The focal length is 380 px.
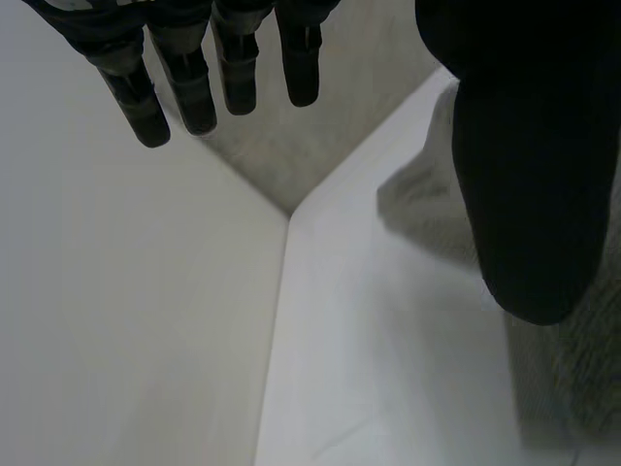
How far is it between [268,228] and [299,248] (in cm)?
9.7

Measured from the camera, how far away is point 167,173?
0.530 meters

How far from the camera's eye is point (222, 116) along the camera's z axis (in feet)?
2.246

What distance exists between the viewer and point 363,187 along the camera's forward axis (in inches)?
20.93

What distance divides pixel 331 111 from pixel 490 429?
1.956ft

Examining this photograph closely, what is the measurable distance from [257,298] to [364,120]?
0.388 m

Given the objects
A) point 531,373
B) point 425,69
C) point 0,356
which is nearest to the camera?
point 531,373

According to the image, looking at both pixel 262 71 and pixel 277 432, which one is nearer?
pixel 277 432

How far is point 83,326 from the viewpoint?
28.9 centimetres

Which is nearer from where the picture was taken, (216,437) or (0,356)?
(0,356)

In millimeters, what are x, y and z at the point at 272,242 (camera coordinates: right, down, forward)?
(-64, 10, 622)

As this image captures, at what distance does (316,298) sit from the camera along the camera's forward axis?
41.2cm

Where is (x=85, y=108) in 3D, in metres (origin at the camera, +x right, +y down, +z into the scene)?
(-0.293, -0.166, 0.491)

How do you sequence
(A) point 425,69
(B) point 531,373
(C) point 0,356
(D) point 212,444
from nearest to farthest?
(B) point 531,373, (C) point 0,356, (D) point 212,444, (A) point 425,69

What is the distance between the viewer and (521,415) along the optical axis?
0.532ft

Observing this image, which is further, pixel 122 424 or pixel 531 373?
pixel 122 424

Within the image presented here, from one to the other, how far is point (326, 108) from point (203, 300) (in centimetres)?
42.5

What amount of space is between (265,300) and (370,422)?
0.885 feet

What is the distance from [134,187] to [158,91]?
296 millimetres

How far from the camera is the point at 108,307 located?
0.316 m

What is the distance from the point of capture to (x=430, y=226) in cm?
31.4

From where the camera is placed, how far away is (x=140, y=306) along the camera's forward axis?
34.0cm

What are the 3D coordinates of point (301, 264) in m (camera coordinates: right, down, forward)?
(-0.014, 0.039, 0.522)
